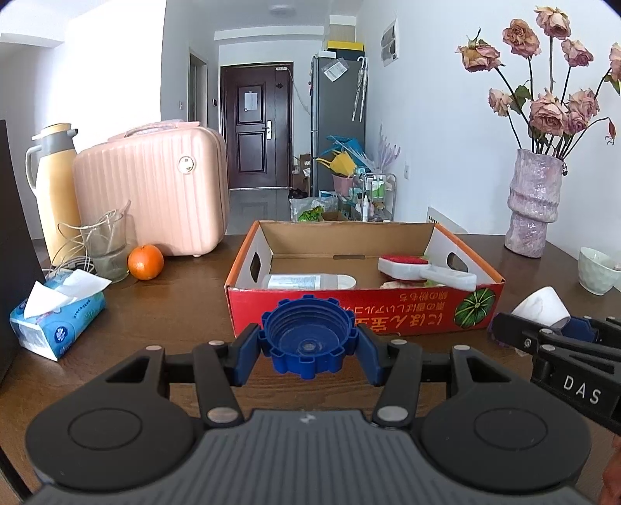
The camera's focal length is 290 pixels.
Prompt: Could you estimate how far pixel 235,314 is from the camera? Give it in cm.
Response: 30.1 cm

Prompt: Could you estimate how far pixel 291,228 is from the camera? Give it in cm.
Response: 49.8 cm

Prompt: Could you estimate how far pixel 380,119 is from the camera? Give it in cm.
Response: 227.0 cm

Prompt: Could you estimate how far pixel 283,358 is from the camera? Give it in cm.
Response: 13.0 cm

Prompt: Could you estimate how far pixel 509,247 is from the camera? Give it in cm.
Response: 57.6 cm

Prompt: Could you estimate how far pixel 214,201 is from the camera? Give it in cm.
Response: 47.5 cm

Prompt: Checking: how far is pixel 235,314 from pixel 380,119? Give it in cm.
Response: 244.9 cm

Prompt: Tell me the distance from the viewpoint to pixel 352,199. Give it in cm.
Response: 236.7 cm

